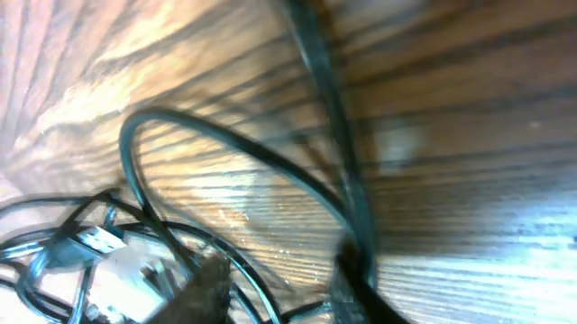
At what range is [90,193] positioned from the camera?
0.17m

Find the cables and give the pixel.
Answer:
(231, 139)

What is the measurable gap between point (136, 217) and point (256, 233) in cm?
7.0

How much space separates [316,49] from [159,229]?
0.399 feet

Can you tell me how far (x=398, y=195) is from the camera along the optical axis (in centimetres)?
6.9

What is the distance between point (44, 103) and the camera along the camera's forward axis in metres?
0.12

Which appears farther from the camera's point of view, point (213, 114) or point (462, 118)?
point (213, 114)

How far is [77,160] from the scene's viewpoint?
0.15 metres

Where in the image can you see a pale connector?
(117, 261)

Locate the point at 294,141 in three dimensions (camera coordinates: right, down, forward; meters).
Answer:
(0.002, -0.005, 0.073)

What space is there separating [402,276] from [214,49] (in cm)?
8.3

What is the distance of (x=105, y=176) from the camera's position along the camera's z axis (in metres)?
0.14

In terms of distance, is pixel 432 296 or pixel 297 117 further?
pixel 432 296

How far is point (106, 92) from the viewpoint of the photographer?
0.10 meters

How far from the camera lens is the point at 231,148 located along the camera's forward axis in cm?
8.6

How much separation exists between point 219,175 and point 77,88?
6.0 centimetres

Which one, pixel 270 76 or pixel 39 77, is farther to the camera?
pixel 39 77

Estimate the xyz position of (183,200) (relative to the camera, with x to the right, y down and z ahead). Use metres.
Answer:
(-0.043, 0.017, 0.123)

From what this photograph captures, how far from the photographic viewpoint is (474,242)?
0.07 meters
